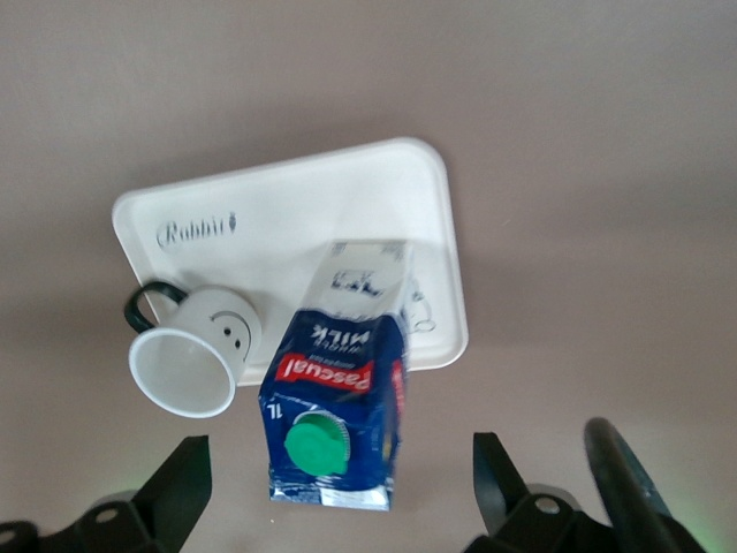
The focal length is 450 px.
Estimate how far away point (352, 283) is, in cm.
32.9
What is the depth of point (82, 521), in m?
0.10
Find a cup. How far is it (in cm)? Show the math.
Pixel: (188, 362)
Opposite edges: (183, 415), (196, 289)
Apparent span = sqrt((196 - 183)^2 + (415 - 289)^2) = 127 px
Physical span ≈ 11.6 cm
Depth = focal length * physical span / apparent span = 450 * 11.6 / 127 = 41.1 cm
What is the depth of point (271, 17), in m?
0.33
